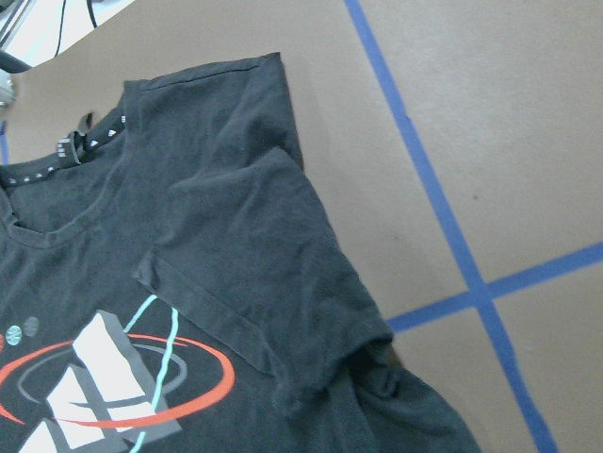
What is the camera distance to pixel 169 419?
31.4 centimetres

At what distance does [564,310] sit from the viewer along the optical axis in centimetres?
23.9

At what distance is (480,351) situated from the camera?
0.25m

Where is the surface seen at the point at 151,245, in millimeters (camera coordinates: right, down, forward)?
(-125, 17, 359)

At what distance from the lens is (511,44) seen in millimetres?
289

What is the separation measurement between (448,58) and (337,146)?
0.10 metres

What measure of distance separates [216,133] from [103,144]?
13.3 cm

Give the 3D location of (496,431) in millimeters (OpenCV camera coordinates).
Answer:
(105, 112, 236)

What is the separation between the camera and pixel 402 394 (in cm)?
25.1

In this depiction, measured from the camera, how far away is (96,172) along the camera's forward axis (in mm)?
410

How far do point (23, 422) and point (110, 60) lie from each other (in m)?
0.35

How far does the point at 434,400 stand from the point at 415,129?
0.17 metres

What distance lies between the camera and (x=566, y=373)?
0.23m

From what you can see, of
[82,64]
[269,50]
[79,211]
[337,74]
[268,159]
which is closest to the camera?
[268,159]

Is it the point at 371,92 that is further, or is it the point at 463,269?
the point at 371,92

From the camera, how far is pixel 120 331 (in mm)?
352

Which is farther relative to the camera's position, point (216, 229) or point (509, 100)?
point (216, 229)

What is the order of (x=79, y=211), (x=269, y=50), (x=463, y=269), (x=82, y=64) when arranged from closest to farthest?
(x=463, y=269) → (x=269, y=50) → (x=79, y=211) → (x=82, y=64)

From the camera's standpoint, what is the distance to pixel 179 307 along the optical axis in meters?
0.33

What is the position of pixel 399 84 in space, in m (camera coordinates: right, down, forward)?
(0.070, -0.101, 0.313)

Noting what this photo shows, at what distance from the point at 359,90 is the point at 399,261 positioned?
5.25 inches

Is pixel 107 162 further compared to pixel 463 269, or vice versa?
pixel 107 162

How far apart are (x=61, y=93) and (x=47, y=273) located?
197 mm
